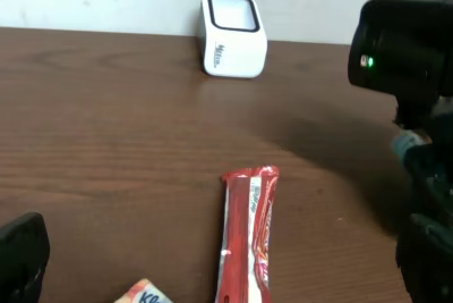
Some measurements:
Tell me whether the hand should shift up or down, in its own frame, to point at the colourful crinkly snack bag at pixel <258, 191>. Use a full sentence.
To aim directly at the colourful crinkly snack bag at pixel <258, 191>, the end effector must shift, in its own frame, down.
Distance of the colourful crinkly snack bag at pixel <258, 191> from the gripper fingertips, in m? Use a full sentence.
From the end effector fingertips to the colourful crinkly snack bag at pixel <258, 191> it is 0.228 m.
